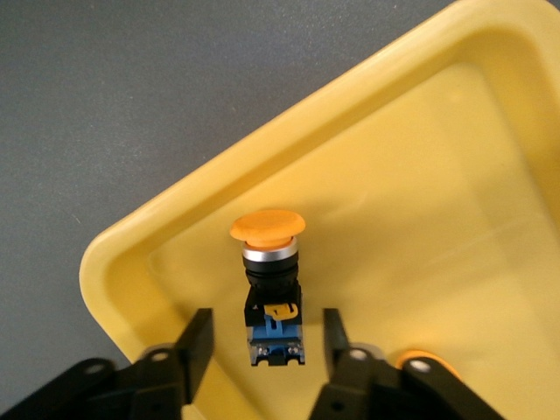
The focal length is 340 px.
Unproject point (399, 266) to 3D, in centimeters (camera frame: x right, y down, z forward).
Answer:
(6.9, 3.2, 19.8)

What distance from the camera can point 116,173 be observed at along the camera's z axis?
0.653 ft

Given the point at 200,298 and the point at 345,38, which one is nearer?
the point at 345,38

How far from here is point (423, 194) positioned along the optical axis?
0.612ft

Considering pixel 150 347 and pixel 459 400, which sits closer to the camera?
pixel 459 400

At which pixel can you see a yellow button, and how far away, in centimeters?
(272,290), 16.7 centimeters

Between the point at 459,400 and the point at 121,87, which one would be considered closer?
the point at 459,400

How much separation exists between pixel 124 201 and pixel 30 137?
6.6 cm

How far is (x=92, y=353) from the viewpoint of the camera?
23.5 centimetres

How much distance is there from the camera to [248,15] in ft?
0.566

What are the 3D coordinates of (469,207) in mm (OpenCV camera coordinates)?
(104, -2, 187)

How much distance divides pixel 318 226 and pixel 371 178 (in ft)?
0.132

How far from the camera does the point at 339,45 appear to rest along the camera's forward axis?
0.173 metres

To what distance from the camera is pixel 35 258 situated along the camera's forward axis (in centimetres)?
21.8

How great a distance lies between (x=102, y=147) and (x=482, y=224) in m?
0.221

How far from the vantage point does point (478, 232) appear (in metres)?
0.190

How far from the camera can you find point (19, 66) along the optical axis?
187 millimetres

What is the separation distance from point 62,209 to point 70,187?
0.052 ft
